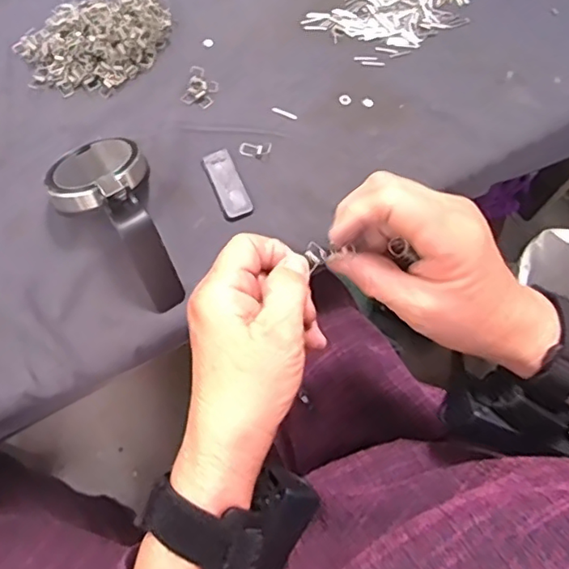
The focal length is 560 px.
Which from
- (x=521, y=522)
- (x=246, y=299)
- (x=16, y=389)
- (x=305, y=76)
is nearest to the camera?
(x=521, y=522)

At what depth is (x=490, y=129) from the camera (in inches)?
17.47

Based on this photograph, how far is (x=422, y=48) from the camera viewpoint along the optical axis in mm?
471

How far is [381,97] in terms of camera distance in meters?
0.446

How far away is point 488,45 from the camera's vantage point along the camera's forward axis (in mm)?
478

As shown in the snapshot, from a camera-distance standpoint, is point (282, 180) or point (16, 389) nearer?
point (16, 389)

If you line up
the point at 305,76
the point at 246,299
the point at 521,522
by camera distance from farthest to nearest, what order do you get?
the point at 305,76 > the point at 246,299 > the point at 521,522

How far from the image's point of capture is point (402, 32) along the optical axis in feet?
1.546

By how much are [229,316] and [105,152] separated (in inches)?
6.48

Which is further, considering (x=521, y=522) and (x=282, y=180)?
(x=282, y=180)

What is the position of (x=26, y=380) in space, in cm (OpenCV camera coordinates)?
(-16.2, 5.7, 34.9)

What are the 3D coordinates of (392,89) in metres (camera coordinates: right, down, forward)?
(0.088, -0.164, 0.450)

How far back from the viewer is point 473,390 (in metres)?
0.339

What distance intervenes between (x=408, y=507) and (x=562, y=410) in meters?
0.099

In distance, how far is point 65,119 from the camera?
410 millimetres

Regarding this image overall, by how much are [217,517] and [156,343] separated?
0.421ft

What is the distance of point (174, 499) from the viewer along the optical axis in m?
0.282

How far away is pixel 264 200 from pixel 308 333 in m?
0.120

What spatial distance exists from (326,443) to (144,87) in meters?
0.311

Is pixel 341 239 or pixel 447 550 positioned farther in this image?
pixel 341 239

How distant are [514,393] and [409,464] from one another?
7.8 centimetres

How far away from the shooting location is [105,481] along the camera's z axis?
799 mm

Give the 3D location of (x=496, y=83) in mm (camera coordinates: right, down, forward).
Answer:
(176, -171, 465)
